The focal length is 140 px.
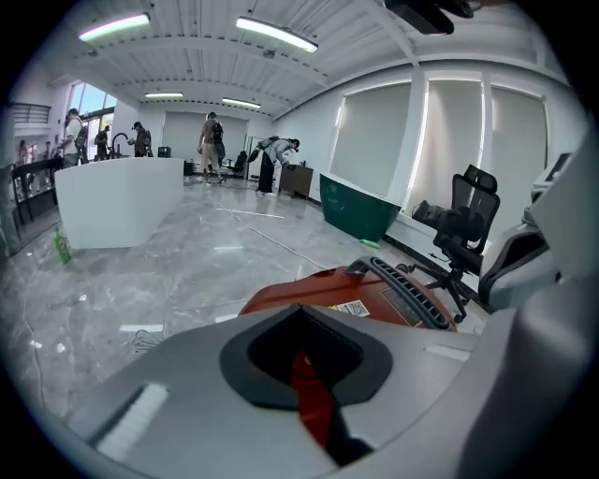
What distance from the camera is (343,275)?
0.579ft

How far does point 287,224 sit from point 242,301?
111.4 centimetres

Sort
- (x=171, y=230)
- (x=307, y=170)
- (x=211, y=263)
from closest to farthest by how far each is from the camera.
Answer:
(x=211, y=263) → (x=171, y=230) → (x=307, y=170)

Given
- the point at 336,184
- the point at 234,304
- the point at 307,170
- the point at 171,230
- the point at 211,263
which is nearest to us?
the point at 234,304

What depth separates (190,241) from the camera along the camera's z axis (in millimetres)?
856

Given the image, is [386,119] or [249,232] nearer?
[249,232]

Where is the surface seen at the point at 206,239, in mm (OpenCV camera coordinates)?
(-671, 24, 926)

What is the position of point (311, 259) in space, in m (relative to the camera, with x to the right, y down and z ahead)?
(0.094, 0.165, 1.001)

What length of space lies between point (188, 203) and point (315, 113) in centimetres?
373.4

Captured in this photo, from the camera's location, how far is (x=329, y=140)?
280.1 cm

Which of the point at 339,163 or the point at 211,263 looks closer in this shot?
the point at 211,263

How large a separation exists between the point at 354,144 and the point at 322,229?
78.58 inches

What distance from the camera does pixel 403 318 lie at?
0.394 ft

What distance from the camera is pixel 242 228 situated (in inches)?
48.24

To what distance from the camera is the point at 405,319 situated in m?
0.12

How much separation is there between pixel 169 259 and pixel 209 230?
1.483 ft

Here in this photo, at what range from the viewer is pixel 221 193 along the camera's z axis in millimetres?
2438

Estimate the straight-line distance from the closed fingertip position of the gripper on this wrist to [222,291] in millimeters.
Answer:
625

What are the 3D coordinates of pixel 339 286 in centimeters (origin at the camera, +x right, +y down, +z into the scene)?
(4.9, 6.0, 15.8)

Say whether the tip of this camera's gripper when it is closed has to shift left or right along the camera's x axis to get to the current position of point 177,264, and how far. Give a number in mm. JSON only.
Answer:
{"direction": "left", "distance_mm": 685}

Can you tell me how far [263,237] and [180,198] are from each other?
146.1 cm

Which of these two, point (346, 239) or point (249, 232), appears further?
point (346, 239)

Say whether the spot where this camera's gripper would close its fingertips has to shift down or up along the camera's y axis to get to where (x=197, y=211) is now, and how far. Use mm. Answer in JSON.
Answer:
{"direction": "up", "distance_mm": 331}

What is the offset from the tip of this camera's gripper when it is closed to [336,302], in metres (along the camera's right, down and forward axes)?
(0.033, 0.017, 0.029)

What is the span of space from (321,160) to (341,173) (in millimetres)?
723

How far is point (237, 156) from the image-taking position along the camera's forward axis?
516.8 centimetres

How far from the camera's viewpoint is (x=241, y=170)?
5509mm
